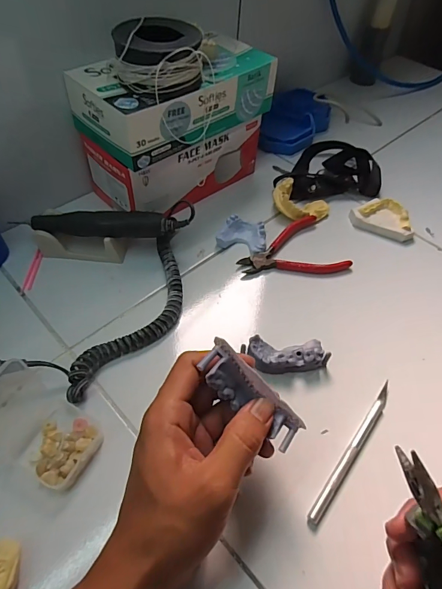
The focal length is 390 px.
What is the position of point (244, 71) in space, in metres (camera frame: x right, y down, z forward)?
(0.026, -0.242, 0.419)

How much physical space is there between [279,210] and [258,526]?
34.0 cm

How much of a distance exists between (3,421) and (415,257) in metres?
0.45

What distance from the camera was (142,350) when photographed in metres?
0.36

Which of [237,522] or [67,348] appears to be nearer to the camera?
[237,522]

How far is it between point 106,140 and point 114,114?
3.9 centimetres

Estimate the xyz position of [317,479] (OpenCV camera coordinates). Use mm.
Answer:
(75, 144, 301)

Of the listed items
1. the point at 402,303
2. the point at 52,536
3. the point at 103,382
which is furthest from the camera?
the point at 402,303

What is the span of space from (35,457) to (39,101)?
53.7 centimetres

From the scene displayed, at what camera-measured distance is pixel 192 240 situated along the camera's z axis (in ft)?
1.51

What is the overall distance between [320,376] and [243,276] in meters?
0.14

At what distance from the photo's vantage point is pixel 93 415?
321mm

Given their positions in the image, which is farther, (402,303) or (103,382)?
(402,303)

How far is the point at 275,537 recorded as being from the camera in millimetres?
279

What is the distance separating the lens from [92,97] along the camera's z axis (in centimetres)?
37.0

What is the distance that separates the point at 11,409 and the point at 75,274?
0.560 feet

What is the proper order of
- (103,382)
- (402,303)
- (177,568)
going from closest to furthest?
(177,568), (103,382), (402,303)

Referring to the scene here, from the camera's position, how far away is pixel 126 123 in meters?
0.35

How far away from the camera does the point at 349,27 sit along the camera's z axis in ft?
2.21

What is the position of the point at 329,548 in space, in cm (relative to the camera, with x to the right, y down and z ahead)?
(7.7, 18.1, 27.5)

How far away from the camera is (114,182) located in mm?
434

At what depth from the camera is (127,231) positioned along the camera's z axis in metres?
0.42

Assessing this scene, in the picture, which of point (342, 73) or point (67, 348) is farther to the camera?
point (342, 73)
